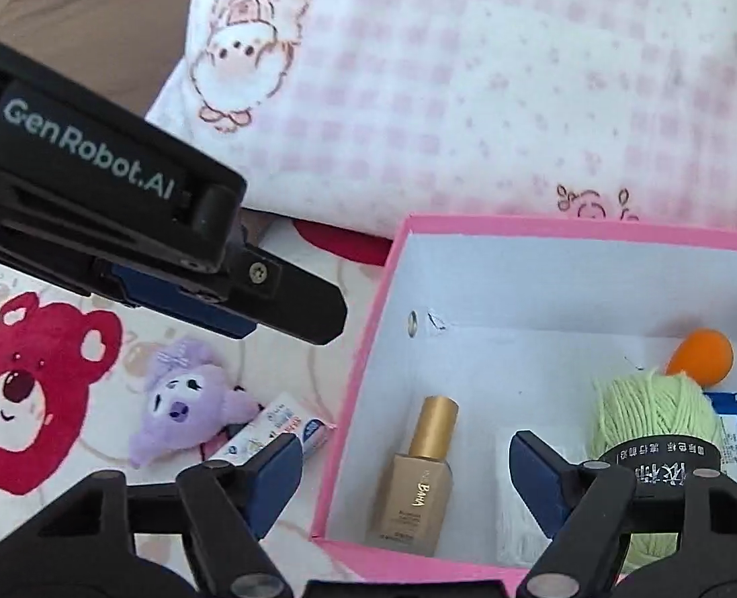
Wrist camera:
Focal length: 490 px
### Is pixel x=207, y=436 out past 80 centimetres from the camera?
No.

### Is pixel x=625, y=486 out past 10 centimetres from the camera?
No.

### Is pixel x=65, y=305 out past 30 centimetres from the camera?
Yes.

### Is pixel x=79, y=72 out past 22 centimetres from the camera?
Yes.

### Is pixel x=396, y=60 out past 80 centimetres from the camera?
No.

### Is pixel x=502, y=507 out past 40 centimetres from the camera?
No.

